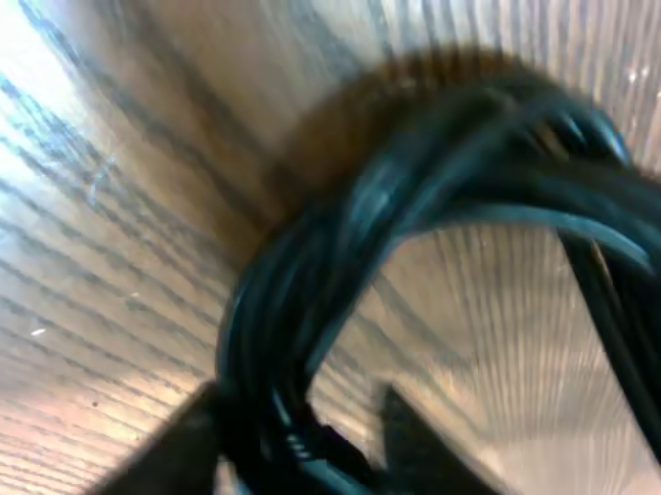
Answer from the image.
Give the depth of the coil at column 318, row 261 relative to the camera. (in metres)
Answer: 0.083
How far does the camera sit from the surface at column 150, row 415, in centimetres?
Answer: 11.9
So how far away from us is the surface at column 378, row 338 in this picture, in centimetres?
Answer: 12.2
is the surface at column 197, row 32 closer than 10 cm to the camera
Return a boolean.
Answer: true
